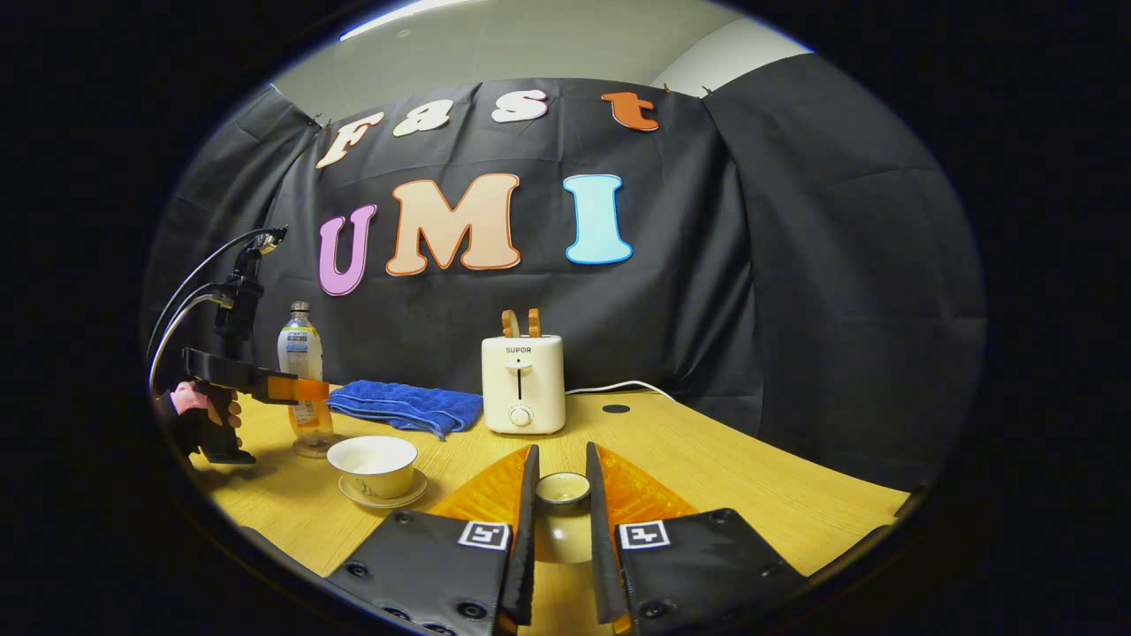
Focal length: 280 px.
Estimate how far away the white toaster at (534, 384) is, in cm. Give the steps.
Physical span ≈ 12.6 cm
Endpoints: (483, 387), (562, 383)
Span in the image = √((562 − 483)² + (387 − 383)²) = 79 px
Depth = focal length × physical span ÷ span in the image = 280 × 12.6 ÷ 79 = 44.7 cm
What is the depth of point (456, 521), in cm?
6.2
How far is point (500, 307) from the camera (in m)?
0.74
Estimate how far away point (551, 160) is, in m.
0.76
